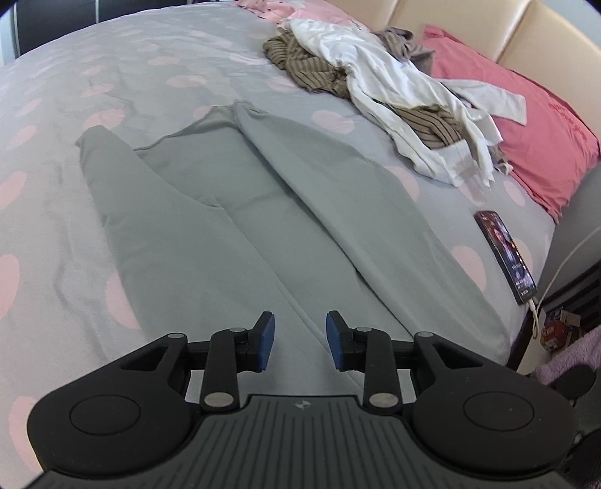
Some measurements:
Operator: What distance separates the point at <235, 182> from the point at <138, 240>? [inches] Reply in plain English.
Robot: The vector from the point at <235, 182> to the point at <138, 240> has a length of 4.8 inches.
Operator: Which is the closer of the two, the point at <183, 410> or the point at <235, 182>? Reply in plain English.
Robot: In the depth comparison of the point at <183, 410> and the point at <235, 182>, the closer one is the point at <183, 410>.
Operator: camera-to-point at <109, 79> minus camera-to-point at <100, 214>? [inches] Reply in plain English.
Robot: The point at <109, 79> sits deeper in the scene than the point at <100, 214>, by 6.3 inches.
